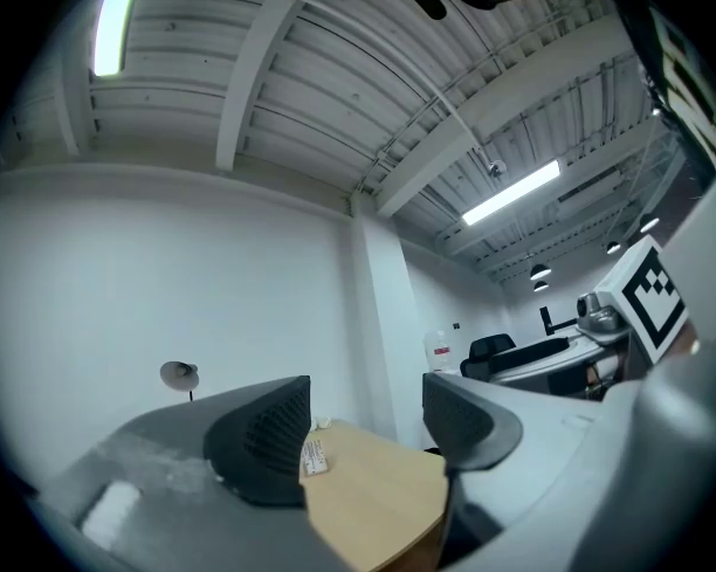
### depth of the spot at x=348, y=169
In m, please. No need to be exact.
1.6

### Judging from the image, how far is the spot at x=238, y=191 from the spot at x=408, y=395 (m)? No need to be exact.
2.2

### How far is the spot at x=353, y=340 from where the picture was taken (m)? No need to be exact.
1.4

